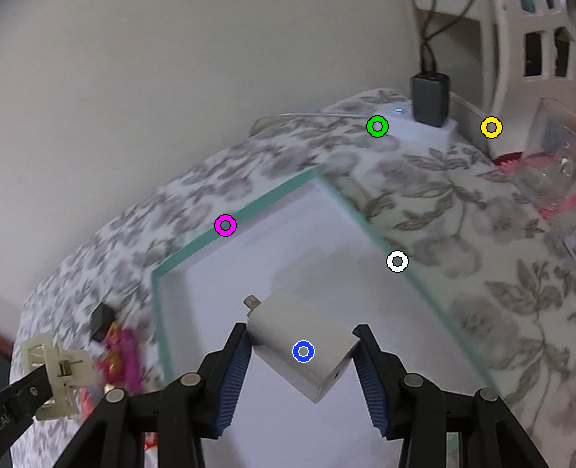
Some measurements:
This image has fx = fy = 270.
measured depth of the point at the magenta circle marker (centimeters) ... 30.2
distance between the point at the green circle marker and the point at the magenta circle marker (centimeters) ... 25.5
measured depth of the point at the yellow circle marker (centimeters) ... 25.0
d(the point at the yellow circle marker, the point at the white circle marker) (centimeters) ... 24.8
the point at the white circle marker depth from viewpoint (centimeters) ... 19.9
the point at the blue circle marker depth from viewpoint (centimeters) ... 9.4
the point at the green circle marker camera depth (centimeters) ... 35.0
